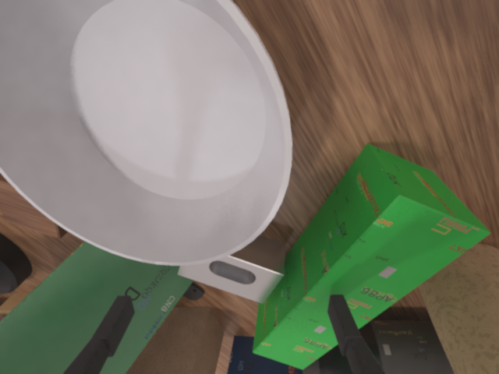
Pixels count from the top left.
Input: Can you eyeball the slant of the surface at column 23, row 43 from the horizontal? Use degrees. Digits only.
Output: 74
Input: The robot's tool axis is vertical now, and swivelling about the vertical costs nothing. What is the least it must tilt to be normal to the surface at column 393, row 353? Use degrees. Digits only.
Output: 82
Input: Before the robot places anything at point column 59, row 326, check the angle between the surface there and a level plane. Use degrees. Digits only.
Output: 57
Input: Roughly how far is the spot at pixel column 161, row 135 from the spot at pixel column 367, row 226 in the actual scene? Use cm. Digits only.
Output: 11.5
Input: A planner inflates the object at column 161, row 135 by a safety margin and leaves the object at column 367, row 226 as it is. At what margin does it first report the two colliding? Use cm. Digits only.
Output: 3.7
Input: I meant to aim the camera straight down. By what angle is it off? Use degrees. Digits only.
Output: 34
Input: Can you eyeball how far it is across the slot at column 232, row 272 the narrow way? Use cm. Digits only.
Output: 1.6
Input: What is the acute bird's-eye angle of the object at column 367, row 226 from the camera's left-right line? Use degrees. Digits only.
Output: 69
